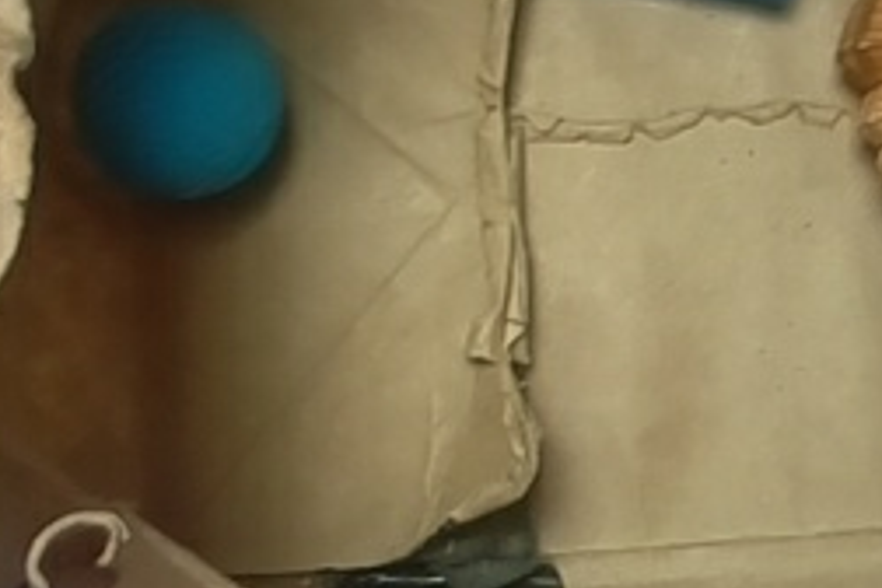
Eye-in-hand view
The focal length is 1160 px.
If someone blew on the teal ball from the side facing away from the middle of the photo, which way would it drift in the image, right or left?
Right
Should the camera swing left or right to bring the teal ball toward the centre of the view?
Left
